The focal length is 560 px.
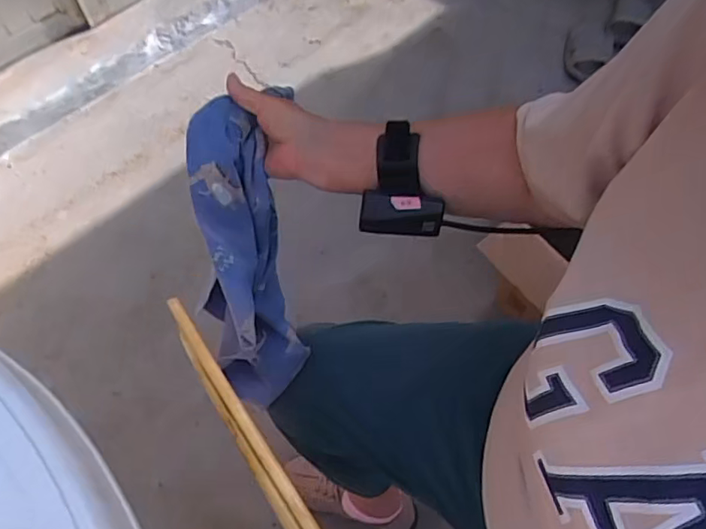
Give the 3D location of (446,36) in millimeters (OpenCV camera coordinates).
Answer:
(234, -571, 1404)

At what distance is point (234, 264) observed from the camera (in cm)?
53.7

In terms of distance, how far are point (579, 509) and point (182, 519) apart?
0.836 metres

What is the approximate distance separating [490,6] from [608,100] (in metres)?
1.217

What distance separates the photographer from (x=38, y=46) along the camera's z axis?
4.461ft

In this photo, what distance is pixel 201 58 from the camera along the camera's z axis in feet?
4.668

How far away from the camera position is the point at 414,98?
1433mm

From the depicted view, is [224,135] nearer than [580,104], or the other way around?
[580,104]

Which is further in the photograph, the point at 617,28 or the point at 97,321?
the point at 617,28

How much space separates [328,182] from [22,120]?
112.2 cm

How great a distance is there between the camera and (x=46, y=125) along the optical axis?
1.356 m

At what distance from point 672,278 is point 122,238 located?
1.136 m

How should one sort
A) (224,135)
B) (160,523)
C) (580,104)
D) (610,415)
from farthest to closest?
1. (160,523)
2. (224,135)
3. (580,104)
4. (610,415)

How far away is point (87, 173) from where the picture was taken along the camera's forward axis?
1292 millimetres

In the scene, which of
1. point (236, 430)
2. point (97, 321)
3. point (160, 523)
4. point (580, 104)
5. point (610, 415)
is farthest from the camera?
point (97, 321)

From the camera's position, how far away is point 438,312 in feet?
3.699

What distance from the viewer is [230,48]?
1443mm

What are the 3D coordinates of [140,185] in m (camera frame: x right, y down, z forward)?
(-0.496, -0.185, 1.312)

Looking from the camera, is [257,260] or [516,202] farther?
[257,260]

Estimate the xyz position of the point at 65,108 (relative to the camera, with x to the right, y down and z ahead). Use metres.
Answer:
(-0.694, -0.377, 1.355)

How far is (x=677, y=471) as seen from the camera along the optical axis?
0.241 metres

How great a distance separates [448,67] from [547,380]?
1250mm

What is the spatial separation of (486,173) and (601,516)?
27.3 centimetres
